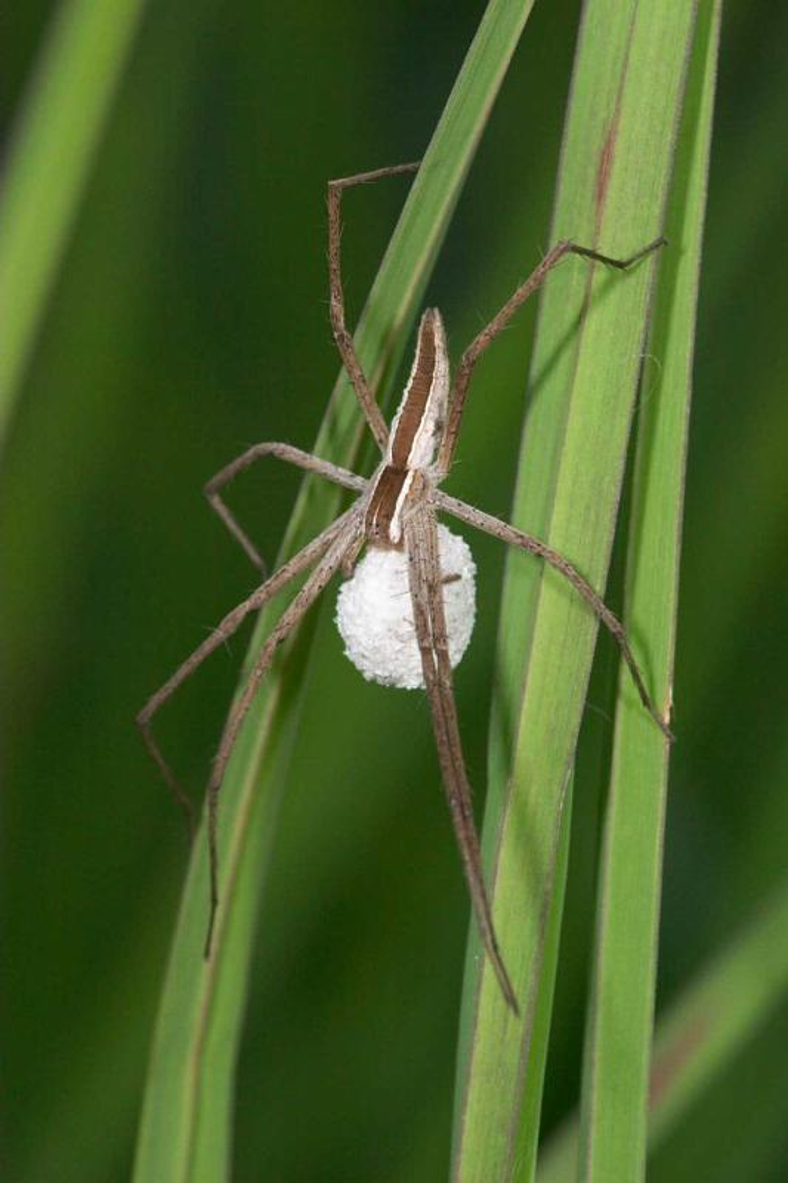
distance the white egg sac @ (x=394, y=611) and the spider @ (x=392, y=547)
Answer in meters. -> Estimated: 0.005 m.
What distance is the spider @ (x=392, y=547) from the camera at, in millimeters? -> Roughly 111 mm from the viewpoint.
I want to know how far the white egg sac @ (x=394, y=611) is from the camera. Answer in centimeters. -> Looks like 10.8 cm.
